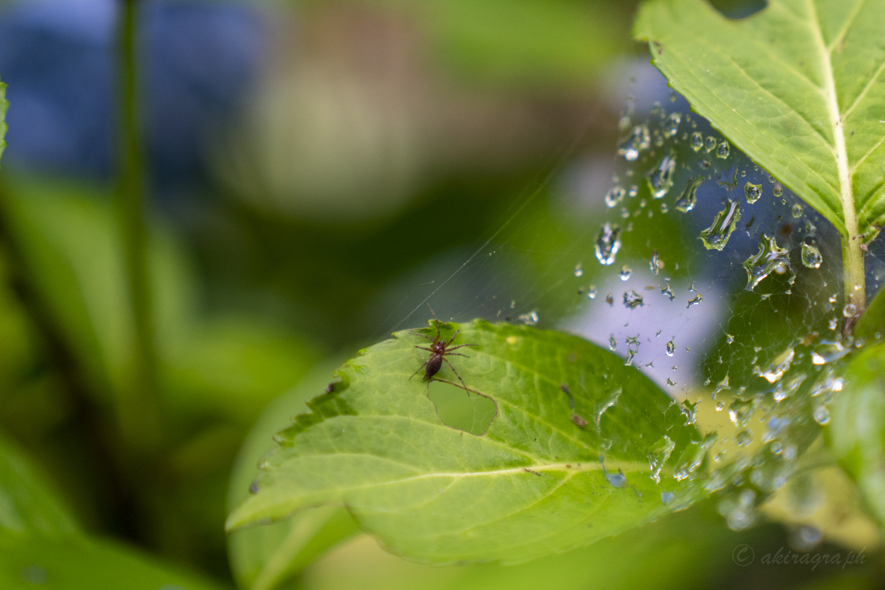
Query: Let me know whether the spider @ x=439, y=354 exceeds 20 mm in width.
Result: No
Query: Tell me how far into the scene the spider @ x=439, y=354 sits, measured from the camera. Measure in mm. Digits only.
Result: 129
Query: how big is the plant stem @ x=853, y=278 lengthwise
Measure in mm. Digits only.
Result: 17
Query: Jaw opening for the sunlit leaf @ x=482, y=447? Measure in mm. Digits only.
Result: 34
